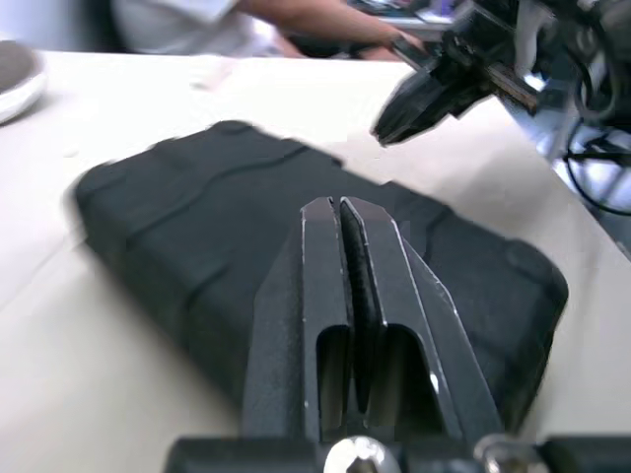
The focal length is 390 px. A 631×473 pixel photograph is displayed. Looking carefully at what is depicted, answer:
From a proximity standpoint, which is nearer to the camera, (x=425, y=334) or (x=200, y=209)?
(x=425, y=334)

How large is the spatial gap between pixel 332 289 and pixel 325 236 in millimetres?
13

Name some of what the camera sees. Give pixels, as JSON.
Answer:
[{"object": "lid", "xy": [227, 206]}]

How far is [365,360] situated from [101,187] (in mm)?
197

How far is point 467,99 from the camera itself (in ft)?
0.868

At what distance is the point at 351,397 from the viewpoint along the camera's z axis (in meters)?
0.067

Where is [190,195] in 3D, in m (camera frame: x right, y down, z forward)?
(-0.066, -0.021, 0.204)

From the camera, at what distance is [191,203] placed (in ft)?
0.659

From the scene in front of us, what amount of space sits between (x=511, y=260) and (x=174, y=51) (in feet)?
2.949

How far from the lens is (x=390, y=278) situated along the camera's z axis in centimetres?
6.4

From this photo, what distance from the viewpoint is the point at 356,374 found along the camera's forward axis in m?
0.065

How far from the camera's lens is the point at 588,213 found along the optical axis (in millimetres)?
348

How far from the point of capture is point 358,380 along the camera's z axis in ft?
0.211

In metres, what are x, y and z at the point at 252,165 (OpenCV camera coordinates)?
(-0.037, -0.041, 0.229)

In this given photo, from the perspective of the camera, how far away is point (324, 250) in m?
0.069

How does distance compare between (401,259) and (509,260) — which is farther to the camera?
(509,260)

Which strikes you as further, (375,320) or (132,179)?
(132,179)

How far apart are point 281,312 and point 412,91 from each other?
23.3cm
